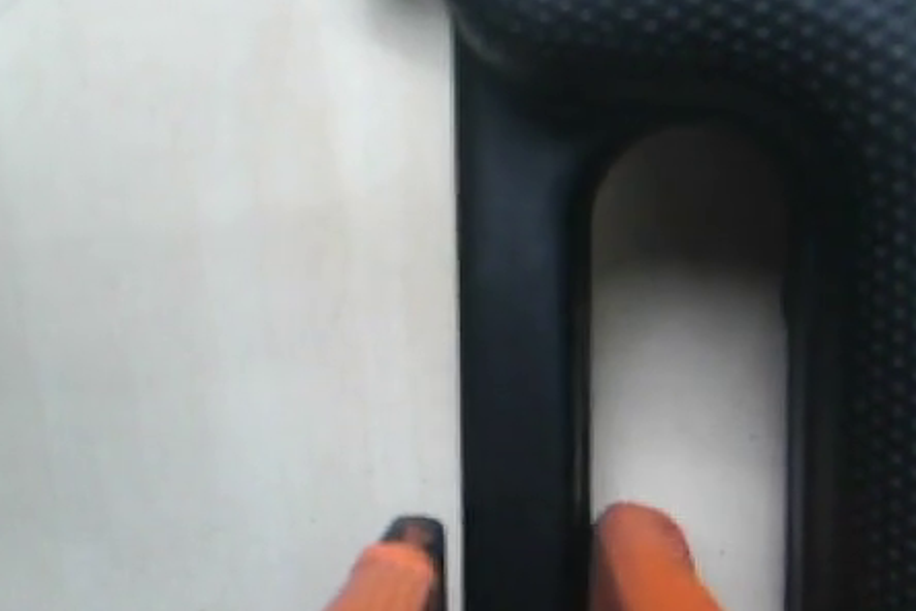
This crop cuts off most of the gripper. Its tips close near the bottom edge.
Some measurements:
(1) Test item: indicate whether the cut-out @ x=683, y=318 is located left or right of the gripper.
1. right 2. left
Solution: 1
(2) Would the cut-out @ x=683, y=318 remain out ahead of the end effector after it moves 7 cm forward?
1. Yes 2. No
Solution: 2
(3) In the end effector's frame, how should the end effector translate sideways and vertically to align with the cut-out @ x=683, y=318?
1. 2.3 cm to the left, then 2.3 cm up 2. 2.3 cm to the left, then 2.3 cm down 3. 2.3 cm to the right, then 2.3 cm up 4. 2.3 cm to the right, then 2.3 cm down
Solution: 3
